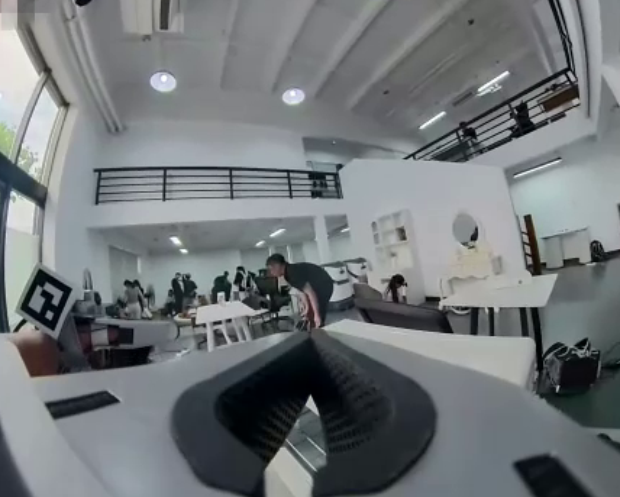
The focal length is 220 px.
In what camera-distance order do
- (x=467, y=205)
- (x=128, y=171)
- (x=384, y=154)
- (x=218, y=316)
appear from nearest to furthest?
(x=218, y=316) < (x=467, y=205) < (x=128, y=171) < (x=384, y=154)

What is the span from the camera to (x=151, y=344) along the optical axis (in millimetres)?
221

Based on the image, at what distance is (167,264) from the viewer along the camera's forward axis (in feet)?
18.190

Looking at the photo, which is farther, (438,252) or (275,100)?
(275,100)

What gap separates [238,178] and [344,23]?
13.796 feet

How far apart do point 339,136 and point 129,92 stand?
5.674 m

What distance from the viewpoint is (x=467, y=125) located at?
3793 mm

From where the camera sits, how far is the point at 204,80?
158.38 inches

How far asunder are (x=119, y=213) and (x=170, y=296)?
2.756 metres

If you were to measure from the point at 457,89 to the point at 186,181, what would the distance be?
7851 millimetres

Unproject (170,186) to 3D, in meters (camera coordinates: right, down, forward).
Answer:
(-2.974, -1.263, 4.065)

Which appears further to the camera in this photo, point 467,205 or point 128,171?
point 128,171

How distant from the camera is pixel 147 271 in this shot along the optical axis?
5.295 m

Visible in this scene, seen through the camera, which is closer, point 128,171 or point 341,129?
point 128,171

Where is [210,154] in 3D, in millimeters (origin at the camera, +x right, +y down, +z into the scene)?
(-2267, -2095, 4430)

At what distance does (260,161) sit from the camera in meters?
4.924

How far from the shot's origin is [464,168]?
2952 millimetres

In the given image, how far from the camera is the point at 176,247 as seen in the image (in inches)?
216.68

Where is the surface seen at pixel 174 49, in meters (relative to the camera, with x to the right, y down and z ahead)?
(-2.841, -3.992, 3.007)

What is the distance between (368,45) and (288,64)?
6.461ft

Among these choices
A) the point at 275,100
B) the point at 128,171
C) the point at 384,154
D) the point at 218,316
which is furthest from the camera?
the point at 384,154

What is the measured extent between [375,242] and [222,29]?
5.501m

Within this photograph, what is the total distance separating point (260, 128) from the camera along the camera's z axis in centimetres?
493.3
